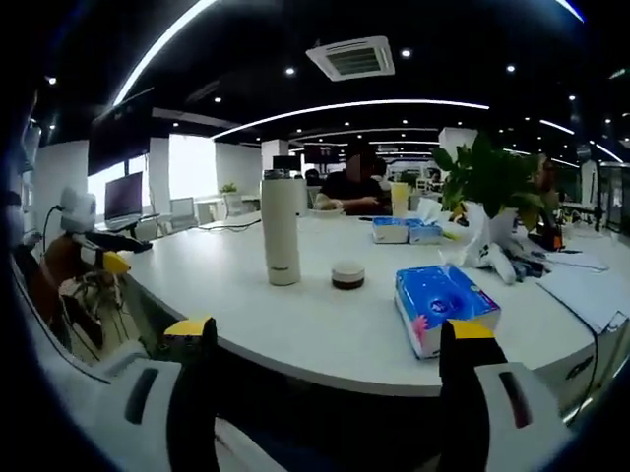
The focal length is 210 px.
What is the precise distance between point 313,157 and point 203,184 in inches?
138.63

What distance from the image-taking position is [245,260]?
1.682 feet

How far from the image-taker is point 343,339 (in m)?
0.230

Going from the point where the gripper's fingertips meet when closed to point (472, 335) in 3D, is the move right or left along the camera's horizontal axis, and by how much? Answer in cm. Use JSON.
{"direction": "right", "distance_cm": 6.0}

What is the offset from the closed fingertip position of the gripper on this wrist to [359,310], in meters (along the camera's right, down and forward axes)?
(0.038, 0.066, 0.163)

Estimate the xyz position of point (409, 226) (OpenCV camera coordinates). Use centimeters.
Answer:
(24.5, -0.6, 57.6)

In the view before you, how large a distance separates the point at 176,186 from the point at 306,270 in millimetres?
5295

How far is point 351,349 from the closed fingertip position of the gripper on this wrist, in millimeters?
122

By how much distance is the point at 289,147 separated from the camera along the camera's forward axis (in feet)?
20.327

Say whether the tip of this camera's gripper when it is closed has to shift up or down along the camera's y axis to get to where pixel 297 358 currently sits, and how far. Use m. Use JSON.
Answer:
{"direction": "down", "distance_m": 0.090}

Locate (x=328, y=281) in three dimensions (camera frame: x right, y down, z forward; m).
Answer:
(0.004, 0.101, 0.385)

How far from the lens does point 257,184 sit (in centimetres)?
656.0

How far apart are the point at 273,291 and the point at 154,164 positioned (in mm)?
5199

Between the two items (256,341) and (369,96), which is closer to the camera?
(256,341)

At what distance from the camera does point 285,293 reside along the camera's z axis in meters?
0.344

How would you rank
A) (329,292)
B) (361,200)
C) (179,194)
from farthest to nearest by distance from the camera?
(179,194)
(361,200)
(329,292)

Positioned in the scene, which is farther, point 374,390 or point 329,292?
point 329,292

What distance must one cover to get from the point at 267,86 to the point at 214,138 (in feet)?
9.275

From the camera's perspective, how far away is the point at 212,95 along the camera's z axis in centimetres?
309.3

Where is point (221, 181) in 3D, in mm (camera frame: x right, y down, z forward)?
(-3019, -1371, 5356)

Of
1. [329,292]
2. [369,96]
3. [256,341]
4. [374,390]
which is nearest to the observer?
[374,390]

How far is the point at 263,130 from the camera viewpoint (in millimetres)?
5712

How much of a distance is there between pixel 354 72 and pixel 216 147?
180.88 inches

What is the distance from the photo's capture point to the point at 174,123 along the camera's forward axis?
3560 millimetres

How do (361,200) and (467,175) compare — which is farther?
(361,200)

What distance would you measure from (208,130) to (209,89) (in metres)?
2.077

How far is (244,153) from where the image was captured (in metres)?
6.026
